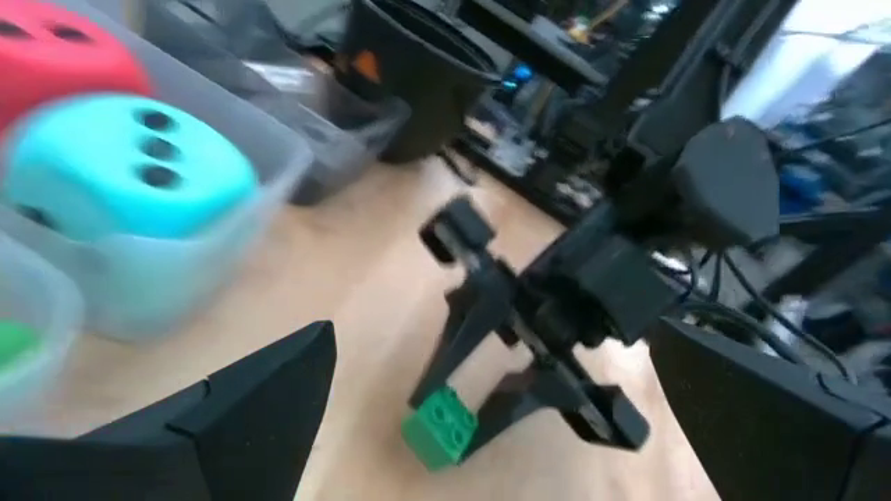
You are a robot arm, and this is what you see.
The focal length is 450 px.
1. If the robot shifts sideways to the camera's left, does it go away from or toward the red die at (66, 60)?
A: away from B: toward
B
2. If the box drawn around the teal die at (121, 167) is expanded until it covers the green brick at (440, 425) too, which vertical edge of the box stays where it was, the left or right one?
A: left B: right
A
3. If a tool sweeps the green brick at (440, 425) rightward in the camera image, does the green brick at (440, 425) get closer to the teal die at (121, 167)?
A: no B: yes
A
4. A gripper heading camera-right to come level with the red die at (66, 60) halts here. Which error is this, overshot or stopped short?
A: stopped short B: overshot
B
